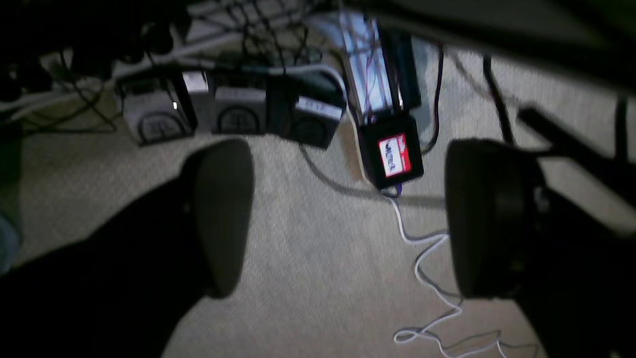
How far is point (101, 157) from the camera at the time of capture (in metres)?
0.716

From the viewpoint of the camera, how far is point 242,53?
636 millimetres

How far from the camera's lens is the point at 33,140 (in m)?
0.691

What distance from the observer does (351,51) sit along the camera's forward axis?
62.4 cm

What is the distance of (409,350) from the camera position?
1.103 meters

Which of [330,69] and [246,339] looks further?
[246,339]

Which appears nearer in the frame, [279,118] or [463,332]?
[279,118]

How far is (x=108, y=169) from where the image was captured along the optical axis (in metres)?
0.727

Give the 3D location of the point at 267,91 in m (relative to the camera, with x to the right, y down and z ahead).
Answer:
(-0.086, -0.152, 0.666)

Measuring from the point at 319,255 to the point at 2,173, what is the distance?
620 millimetres

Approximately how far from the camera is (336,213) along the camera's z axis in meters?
0.854

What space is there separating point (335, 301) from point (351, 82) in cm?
58.6

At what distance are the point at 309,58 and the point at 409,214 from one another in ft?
1.435

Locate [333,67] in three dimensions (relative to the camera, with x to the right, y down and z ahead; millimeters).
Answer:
(29, -194, 657)

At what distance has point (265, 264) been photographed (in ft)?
2.942

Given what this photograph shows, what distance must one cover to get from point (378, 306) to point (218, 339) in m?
0.427

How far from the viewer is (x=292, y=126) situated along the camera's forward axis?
2.300 feet

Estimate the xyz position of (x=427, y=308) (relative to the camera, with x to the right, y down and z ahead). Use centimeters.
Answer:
(31.4, 37.1, 103.3)

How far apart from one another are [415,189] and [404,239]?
0.145 metres

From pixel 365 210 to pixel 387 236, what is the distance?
97 mm
